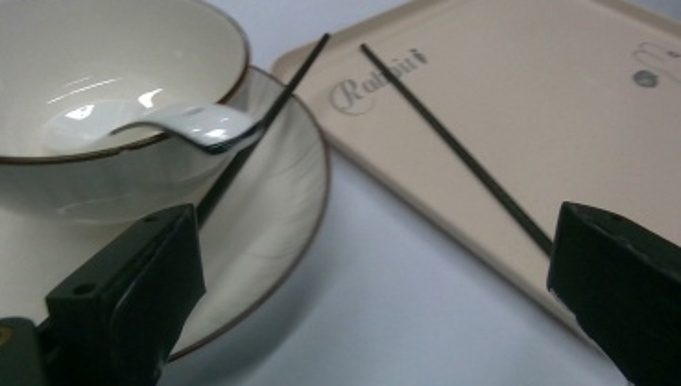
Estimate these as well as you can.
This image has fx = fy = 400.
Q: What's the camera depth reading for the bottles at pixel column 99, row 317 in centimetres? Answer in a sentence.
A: No bottles in view, so I can't say.
Q: Checking: how far is the spot at pixel column 307, row 13 from the spot at pixel column 604, row 78 in centimetres? Tell me briefly.
A: Best guess: 24.5 centimeters.
Q: What is the depth value of the spot at pixel column 353, row 63 in centimetres? Tell me briefly.
A: Roughly 28.9 centimeters.
Q: The spot at pixel column 323, row 104 farther than the chopstick at pixel column 275, row 108 by in centimetres? Tell me briefly.
A: by 5.0 centimeters
